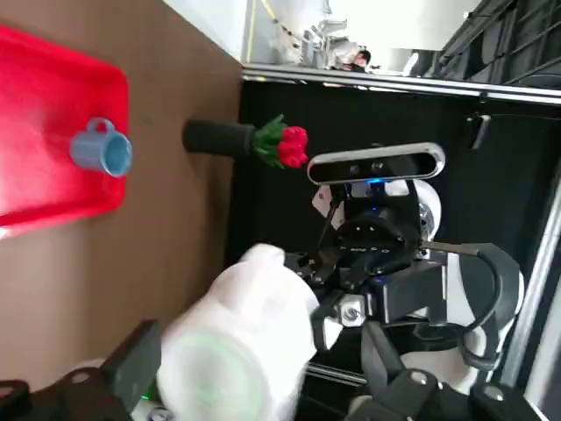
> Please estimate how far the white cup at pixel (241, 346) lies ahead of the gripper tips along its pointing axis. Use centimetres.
2 centimetres.
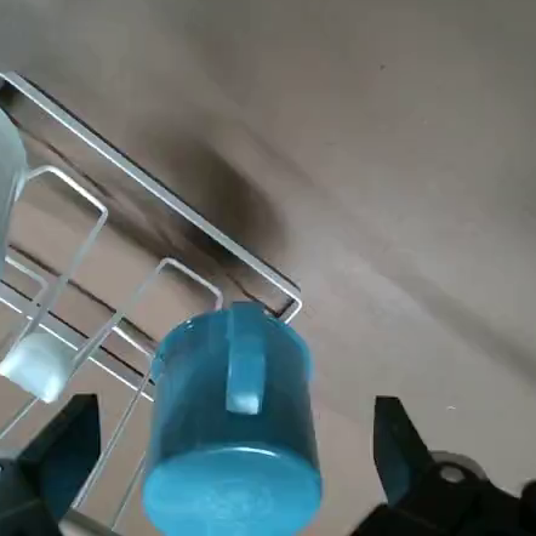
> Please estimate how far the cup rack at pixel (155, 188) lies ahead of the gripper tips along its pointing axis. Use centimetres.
15 centimetres.
